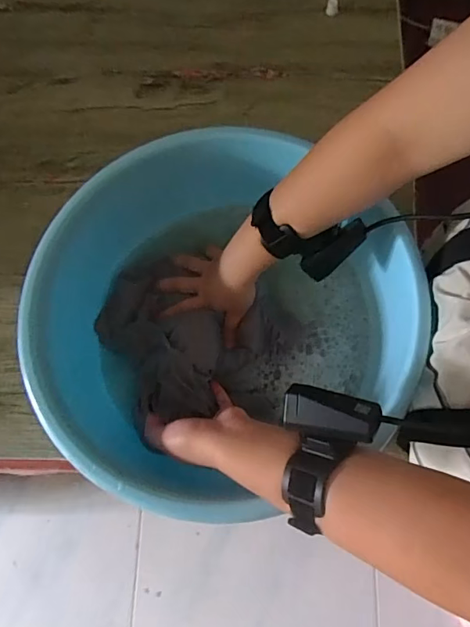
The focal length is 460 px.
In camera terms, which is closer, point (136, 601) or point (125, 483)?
point (125, 483)

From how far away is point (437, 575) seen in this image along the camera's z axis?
270mm

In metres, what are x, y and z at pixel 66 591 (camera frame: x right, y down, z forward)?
(-0.434, 0.735, 1.299)

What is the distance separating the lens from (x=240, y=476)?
1.252ft

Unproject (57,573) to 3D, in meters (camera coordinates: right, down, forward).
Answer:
(-0.465, 0.697, 1.318)

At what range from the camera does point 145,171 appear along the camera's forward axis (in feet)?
1.65

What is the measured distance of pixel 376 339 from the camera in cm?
51.2

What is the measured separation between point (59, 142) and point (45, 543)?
1.12 metres

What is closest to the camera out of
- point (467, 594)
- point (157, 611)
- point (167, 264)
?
point (467, 594)

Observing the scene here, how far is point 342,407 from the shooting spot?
1.111ft

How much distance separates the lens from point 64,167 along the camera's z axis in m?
0.69

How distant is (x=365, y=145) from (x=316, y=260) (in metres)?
0.15

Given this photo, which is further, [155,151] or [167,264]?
[167,264]

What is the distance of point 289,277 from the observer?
57.3cm

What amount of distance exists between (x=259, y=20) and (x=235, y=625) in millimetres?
1397

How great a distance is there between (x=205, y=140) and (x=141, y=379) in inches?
10.80

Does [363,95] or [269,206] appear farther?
[363,95]

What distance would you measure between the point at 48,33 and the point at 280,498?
0.82 metres

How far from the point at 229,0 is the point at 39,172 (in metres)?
0.44

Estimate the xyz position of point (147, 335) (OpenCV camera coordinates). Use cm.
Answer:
(-9.7, 2.3, 55.6)

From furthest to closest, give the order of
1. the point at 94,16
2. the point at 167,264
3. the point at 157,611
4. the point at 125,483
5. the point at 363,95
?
1. the point at 157,611
2. the point at 94,16
3. the point at 363,95
4. the point at 167,264
5. the point at 125,483

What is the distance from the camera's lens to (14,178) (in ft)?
2.28

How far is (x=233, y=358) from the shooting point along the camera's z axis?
0.54 meters
